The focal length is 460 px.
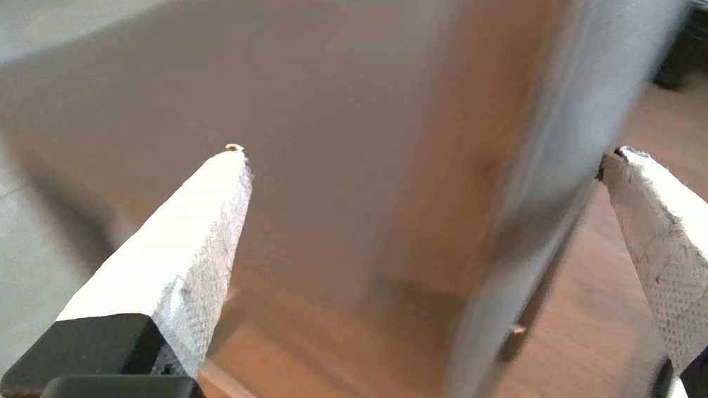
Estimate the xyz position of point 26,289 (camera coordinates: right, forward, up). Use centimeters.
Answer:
(-62.9, 93.6, -17.5)

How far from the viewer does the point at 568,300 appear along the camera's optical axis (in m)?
0.883

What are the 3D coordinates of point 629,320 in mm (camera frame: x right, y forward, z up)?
(532, 848, -235)

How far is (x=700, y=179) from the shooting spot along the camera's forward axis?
1.099 metres

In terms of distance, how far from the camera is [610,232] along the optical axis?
99.8 cm

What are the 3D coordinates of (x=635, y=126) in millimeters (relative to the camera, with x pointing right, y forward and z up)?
(808, 1250, 208)

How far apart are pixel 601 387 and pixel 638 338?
5.42 inches

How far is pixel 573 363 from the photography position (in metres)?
0.793

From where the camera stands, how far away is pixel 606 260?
950 millimetres

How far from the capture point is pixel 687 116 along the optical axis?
128.8cm

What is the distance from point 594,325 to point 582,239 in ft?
0.706

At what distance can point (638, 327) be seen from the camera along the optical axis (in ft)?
2.748

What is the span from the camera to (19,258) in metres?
0.995

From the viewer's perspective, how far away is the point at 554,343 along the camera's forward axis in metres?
0.819
